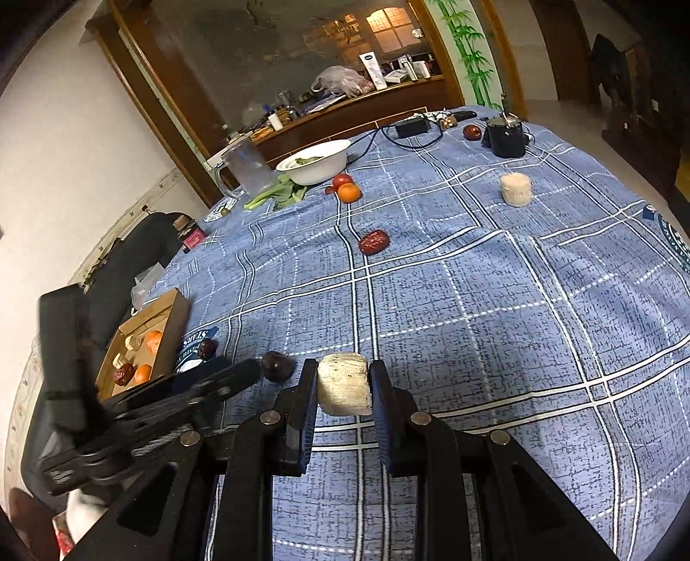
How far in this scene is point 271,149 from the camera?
100.9 centimetres

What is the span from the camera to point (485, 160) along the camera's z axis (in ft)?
1.00

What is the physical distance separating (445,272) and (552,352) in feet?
0.37

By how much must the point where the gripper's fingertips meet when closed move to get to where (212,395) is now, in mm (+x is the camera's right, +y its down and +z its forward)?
(-74, 19, 1)

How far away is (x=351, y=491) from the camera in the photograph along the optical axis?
0.425ft

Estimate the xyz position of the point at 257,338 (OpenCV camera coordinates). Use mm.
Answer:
(-85, 42, 258)

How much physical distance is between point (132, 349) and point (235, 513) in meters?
0.47

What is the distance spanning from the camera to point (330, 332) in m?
0.23

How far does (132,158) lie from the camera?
110.7 centimetres

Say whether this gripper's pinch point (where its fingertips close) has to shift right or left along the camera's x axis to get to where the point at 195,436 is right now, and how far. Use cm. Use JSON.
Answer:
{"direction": "left", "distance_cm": 4.7}

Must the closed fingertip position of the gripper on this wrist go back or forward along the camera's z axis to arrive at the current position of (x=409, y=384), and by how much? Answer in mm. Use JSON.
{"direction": "forward", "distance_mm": 35}

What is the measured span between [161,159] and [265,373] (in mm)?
1869

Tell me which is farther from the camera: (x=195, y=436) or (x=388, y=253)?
(x=388, y=253)

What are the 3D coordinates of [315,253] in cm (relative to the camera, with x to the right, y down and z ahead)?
(-3.0, -5.3, 31.3)

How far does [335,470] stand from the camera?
0.470 ft

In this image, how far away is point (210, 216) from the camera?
0.67 m

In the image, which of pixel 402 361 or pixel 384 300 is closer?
pixel 402 361

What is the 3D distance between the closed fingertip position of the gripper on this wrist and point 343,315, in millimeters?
104

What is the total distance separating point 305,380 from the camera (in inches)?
4.03

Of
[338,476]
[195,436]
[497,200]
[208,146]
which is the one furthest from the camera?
[208,146]

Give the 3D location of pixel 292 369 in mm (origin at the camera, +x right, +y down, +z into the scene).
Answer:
(-40, 59, 211)

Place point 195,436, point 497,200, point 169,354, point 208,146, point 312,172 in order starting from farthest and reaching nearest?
point 208,146 → point 312,172 → point 169,354 → point 497,200 → point 195,436

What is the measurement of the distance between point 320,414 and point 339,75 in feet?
3.58

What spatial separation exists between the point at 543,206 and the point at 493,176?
3.47 inches

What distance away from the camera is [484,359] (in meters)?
0.15

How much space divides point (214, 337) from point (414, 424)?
0.28 meters

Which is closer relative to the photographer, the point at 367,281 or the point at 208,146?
the point at 367,281
